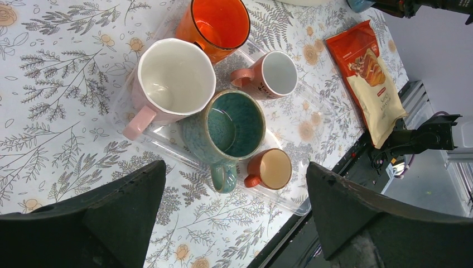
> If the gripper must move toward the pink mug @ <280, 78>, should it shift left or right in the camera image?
Right.
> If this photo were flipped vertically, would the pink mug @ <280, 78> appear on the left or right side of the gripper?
Right.
